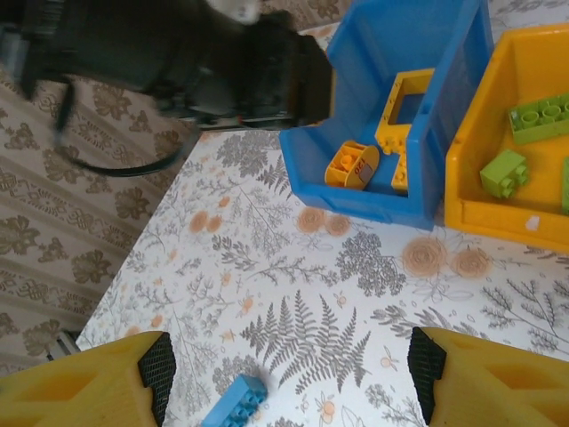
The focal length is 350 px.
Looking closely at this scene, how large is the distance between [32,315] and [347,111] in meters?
0.623

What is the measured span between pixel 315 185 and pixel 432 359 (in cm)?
30.3

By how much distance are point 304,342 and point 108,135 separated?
1.718 feet

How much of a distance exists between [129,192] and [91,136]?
0.124 metres

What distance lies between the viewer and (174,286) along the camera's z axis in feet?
1.695

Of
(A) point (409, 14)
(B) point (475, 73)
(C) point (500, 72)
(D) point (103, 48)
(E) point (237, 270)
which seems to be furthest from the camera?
(E) point (237, 270)

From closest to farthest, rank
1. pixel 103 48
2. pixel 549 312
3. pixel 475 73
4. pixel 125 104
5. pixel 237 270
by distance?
1. pixel 103 48
2. pixel 549 312
3. pixel 475 73
4. pixel 237 270
5. pixel 125 104

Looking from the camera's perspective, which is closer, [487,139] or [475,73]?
[487,139]

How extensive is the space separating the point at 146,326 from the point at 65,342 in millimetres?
225

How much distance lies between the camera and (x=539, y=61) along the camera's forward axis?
30.8cm

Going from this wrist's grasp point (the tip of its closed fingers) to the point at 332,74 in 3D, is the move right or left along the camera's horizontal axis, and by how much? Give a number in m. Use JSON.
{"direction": "right", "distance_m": 0.031}

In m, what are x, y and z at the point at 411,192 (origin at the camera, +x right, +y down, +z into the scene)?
(0.104, -0.017, 0.290)

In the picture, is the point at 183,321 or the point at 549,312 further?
the point at 183,321

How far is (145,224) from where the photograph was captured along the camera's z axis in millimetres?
717

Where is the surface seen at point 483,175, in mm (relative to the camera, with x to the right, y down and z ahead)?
(173, -33, 304)

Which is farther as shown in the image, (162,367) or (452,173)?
(452,173)

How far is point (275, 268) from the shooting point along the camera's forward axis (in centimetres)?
42.8

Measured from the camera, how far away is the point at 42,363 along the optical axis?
2.036 ft

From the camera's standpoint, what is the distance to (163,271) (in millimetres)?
551

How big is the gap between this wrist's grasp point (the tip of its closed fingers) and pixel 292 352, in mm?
288

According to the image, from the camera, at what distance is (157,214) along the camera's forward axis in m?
0.645

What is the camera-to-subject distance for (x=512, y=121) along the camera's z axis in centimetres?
32.1

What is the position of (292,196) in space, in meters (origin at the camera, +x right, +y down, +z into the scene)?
(0.007, -0.023, 0.473)

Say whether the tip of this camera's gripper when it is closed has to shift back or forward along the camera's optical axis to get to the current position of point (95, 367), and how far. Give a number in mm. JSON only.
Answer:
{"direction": "back", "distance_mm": 23}

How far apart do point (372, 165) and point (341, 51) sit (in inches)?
5.37

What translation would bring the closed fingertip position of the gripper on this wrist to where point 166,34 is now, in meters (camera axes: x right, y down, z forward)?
(-0.055, -0.116, 0.061)

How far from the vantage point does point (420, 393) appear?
8.8cm
